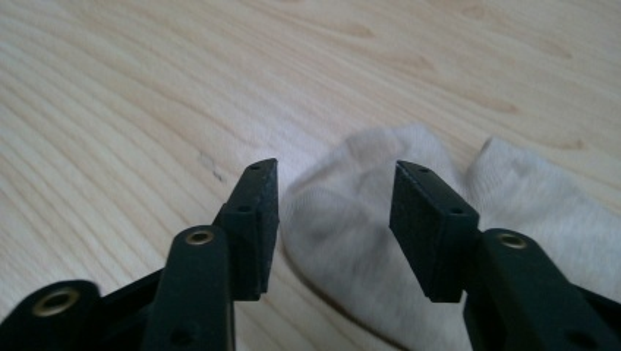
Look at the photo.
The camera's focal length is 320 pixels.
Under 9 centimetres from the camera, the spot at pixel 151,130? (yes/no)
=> No
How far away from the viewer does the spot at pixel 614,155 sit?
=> 14.7 centimetres
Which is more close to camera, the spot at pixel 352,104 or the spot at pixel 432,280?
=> The spot at pixel 432,280
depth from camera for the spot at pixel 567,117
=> 15.7 centimetres
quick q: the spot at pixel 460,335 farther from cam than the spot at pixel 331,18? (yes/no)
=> No
